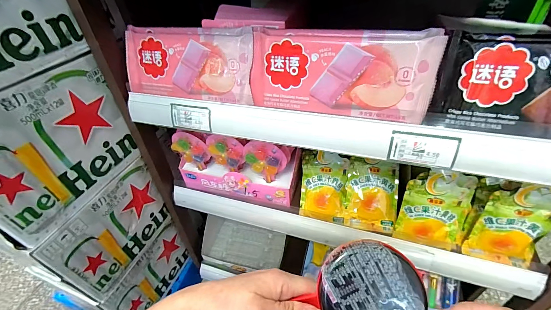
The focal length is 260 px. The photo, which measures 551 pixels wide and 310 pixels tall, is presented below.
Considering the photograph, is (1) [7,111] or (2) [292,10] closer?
(1) [7,111]

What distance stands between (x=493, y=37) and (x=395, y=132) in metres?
0.112

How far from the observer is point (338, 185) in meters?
0.424

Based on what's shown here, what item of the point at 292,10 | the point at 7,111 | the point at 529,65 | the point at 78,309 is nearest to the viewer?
the point at 529,65

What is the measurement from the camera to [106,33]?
34.6cm

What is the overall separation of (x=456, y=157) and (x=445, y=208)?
0.408ft

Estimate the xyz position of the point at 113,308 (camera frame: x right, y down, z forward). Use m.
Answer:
(-0.292, 0.276, 0.463)

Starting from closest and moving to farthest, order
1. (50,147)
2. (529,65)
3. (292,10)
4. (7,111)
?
(529,65)
(7,111)
(50,147)
(292,10)

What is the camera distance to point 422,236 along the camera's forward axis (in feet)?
1.226

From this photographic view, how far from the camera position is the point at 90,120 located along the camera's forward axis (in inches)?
14.66

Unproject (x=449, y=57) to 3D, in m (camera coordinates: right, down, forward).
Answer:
(0.160, -0.089, 0.236)

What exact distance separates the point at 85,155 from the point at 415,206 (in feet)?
1.562

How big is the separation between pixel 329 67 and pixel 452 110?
5.00 inches

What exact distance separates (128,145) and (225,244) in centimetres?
36.4

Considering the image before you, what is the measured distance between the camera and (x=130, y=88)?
1.265ft

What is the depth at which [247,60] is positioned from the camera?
0.310m

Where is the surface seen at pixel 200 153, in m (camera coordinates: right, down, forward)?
(-0.125, -0.003, 0.430)

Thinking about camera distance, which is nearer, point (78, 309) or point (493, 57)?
point (493, 57)

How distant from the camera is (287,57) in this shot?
11.21 inches

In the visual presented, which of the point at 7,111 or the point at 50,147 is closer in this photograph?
the point at 7,111

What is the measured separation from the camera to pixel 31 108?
12.09 inches

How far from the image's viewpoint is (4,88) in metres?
0.288

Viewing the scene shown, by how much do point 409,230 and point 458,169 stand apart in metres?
0.150
